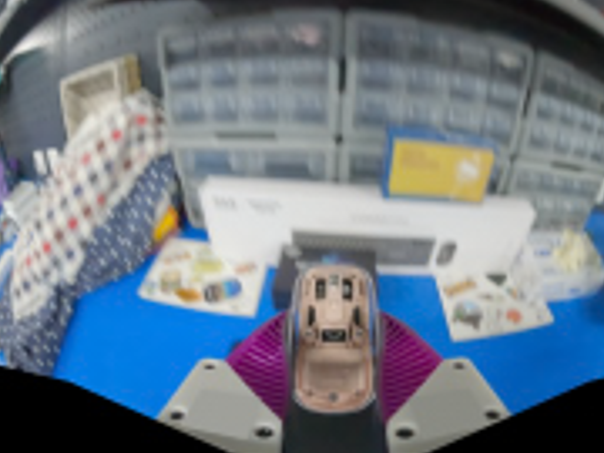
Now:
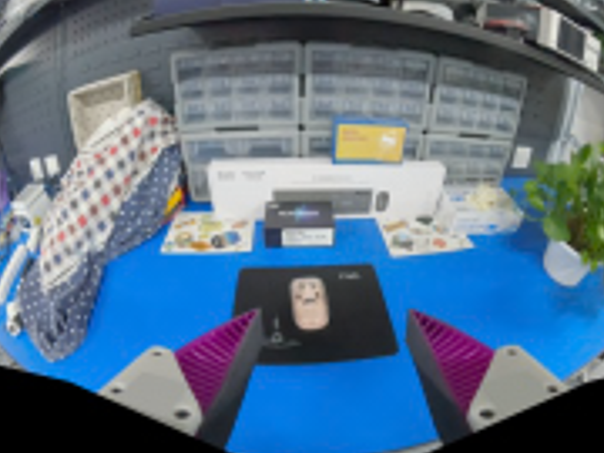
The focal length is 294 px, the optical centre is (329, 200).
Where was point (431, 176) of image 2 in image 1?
[516, 222]
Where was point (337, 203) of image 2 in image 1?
[383, 253]
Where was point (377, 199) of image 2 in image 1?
[440, 251]
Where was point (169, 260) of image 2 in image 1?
[148, 307]
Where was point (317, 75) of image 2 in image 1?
[365, 62]
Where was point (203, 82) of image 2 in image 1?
[198, 67]
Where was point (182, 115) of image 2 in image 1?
[173, 114]
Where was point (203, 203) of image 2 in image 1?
[203, 230]
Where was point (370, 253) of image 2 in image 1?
[424, 328]
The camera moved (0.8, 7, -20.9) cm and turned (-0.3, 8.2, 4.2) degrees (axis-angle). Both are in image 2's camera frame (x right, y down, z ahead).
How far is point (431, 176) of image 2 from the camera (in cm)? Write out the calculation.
Same point in image 1: (516, 222)
Lens distortion: too large to triangulate
Estimated depth ~ 65.3 cm
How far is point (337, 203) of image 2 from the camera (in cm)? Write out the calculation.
Same point in image 1: (383, 253)
Lens distortion: small
Corrected for the turn = (383, 253) rotated by (0.3, -8.2, -4.2) degrees = (344, 248)
Shift in y = 248 - 203 = 45 px
Pixels from centre = 248 - 200 = 48 px
Depth = (focal length * move down - pixels from centre * move ahead) / shift = (294 * 7 - 48 * (-20.9)) / 45 = (2058 - (-1003.2)) / 45 = 3061.2 / 45 = 68.0 cm
